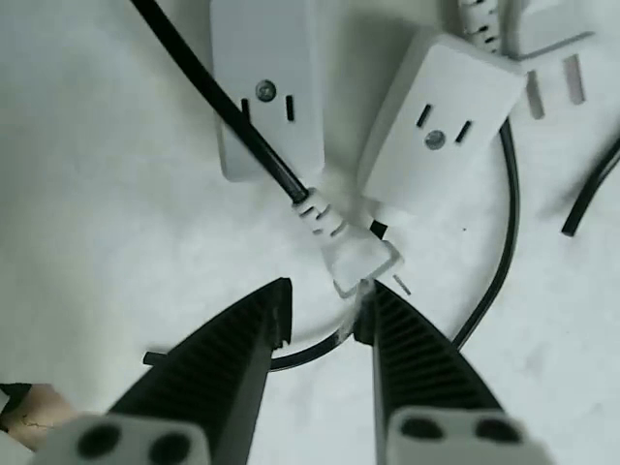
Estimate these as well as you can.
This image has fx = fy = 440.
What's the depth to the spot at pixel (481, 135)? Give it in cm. about 12.3 centimeters
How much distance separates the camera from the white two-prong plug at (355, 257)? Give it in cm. about 13.7 centimeters
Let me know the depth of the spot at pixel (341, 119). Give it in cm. about 14.2 centimeters
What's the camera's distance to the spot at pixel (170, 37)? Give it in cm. about 12.2 centimeters
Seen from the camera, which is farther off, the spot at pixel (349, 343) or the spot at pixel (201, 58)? the spot at pixel (349, 343)
